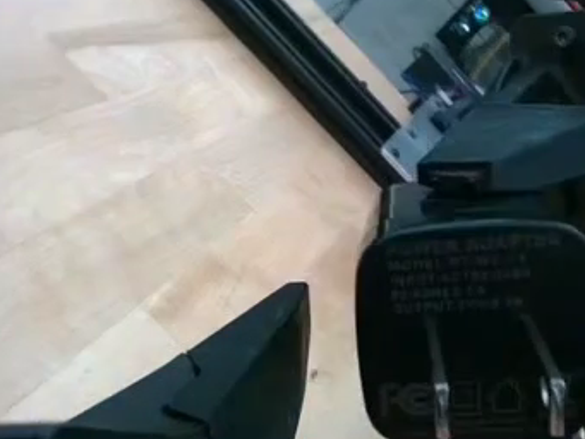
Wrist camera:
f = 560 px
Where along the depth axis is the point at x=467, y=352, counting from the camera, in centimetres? 7.3
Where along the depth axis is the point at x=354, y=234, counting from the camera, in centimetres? 37.0
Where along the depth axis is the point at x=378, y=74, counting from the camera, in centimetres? 54.9
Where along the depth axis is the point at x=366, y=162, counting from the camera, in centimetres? 42.6
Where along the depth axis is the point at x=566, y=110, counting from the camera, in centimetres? 9.9
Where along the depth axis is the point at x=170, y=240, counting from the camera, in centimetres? 27.7
